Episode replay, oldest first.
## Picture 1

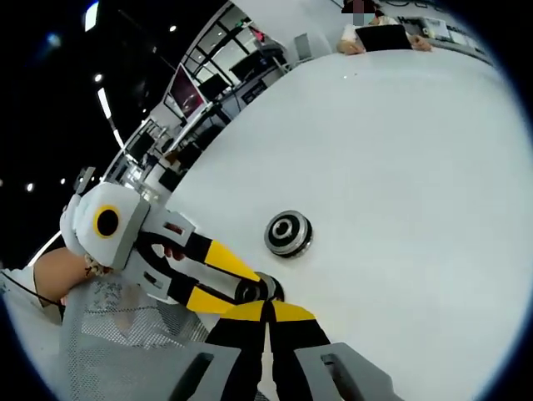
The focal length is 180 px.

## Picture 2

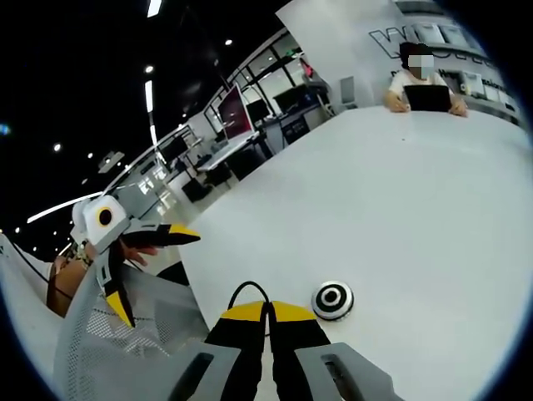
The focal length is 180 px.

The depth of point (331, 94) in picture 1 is 30.7 cm.
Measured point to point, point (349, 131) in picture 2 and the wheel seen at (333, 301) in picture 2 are 62.5 cm apart.
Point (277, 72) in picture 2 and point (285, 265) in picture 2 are 402.3 cm apart.
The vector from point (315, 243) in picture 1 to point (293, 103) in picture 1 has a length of 39.1 cm.
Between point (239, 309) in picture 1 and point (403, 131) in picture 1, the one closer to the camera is point (239, 309) in picture 1.
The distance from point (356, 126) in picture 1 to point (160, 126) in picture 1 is 542.3 cm.
